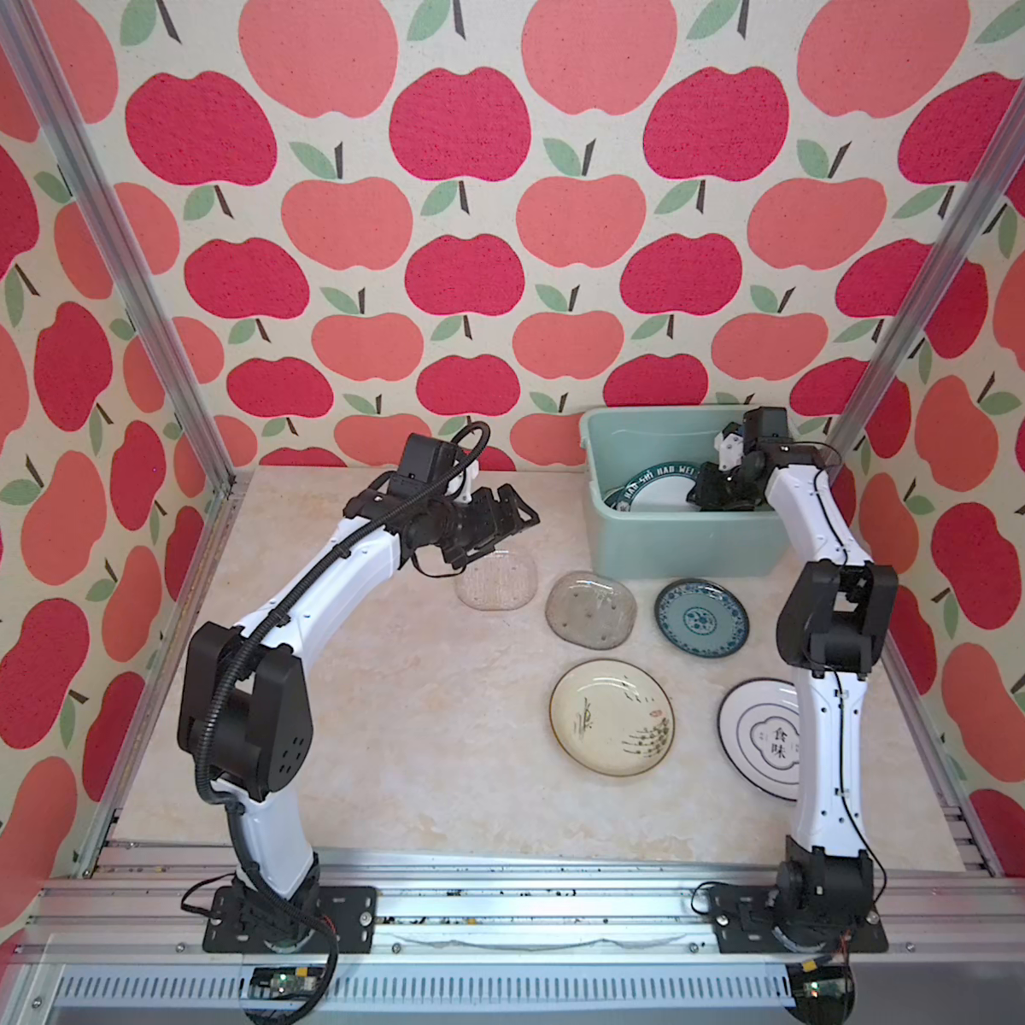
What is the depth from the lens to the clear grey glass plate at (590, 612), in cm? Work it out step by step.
Edge pixels: (546, 595), (633, 628)
Real size ≈ 15.0 cm
Size in pixels = √((633 − 546)² + (628 − 595)²) = 93 px
Focal length ≈ 630 px
Depth = focal length × real size / size in pixels = 630 × 15.0 / 93 = 101.6 cm
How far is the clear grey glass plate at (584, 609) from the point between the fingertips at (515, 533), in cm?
24.8
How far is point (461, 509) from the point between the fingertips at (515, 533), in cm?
12.9
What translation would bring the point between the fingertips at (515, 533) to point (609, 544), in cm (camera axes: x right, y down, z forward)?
15.7, 1.7, 13.4
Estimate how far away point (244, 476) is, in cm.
125.8
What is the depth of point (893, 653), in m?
1.043
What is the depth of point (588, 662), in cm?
95.1
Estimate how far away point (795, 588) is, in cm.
69.5
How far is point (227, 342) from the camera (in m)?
1.047
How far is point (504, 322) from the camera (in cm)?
103.3
